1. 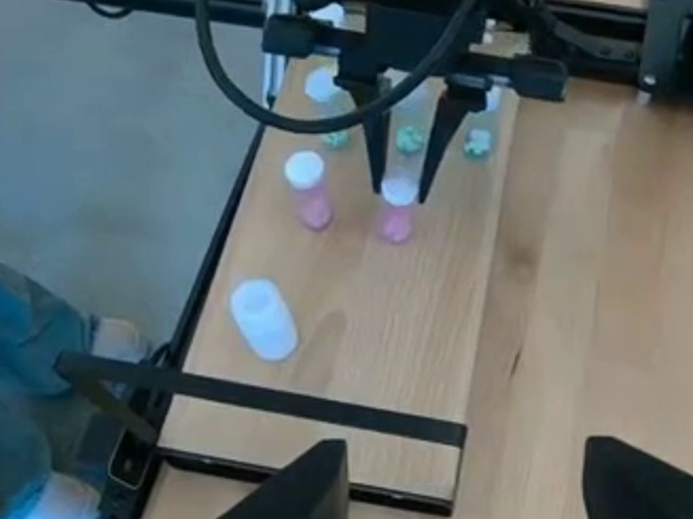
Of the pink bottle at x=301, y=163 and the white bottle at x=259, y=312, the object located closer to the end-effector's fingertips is the white bottle.
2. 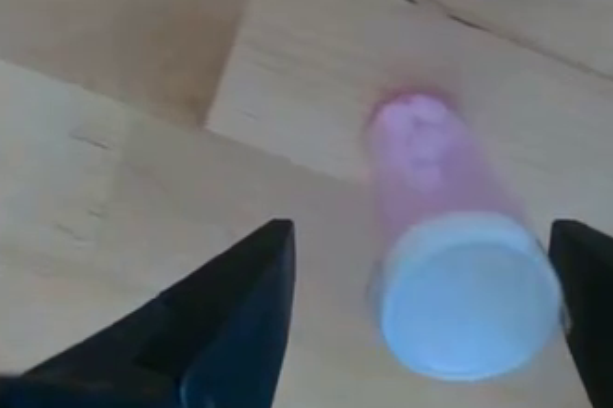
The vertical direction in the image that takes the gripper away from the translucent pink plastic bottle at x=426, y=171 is down.
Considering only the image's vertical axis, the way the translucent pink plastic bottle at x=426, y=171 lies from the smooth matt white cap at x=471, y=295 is up.
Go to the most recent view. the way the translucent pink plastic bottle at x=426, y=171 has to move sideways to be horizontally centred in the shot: left.
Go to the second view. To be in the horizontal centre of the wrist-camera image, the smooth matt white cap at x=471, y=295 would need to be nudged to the left.
